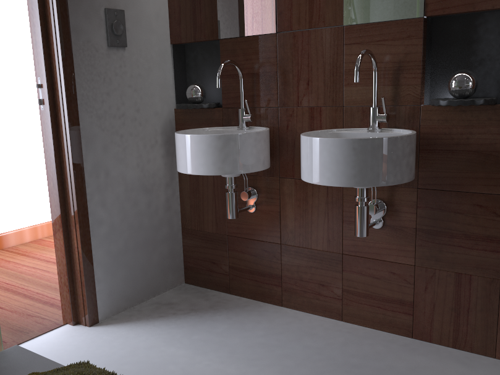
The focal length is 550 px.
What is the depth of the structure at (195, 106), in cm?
273.2
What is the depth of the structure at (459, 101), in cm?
198.0
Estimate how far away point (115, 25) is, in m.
2.45
